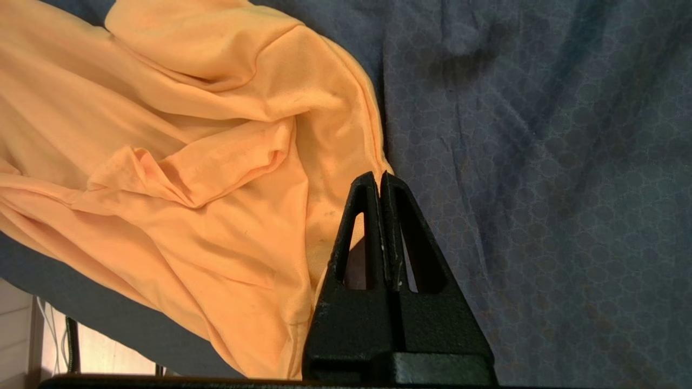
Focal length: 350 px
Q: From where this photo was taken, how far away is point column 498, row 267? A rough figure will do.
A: ~163 mm
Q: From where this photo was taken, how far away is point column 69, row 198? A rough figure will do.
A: ~252 mm
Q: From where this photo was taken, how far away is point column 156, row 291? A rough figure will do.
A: ~227 mm
